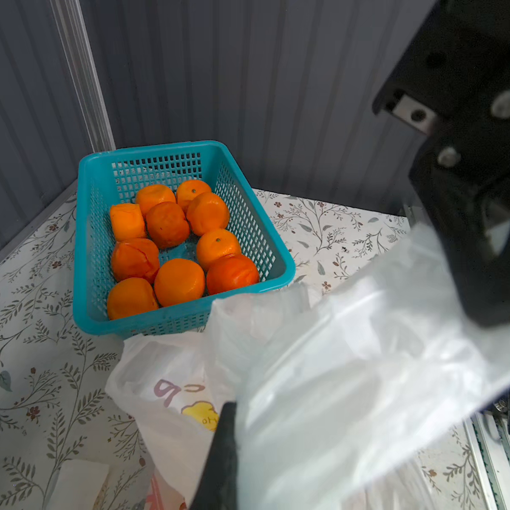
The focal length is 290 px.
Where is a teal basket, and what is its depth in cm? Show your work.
Location: (88, 247)
Endpoints: (74, 248), (275, 227)
Apparent span = √((275 - 74)² + (248 - 227)²) = 202 px
True span ≈ 26.5 cm
Depth = focal length · true span / apparent span = 290 · 26.5 / 202 = 38.0 cm
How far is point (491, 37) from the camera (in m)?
0.083
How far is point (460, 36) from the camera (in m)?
0.088
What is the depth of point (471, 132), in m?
0.090
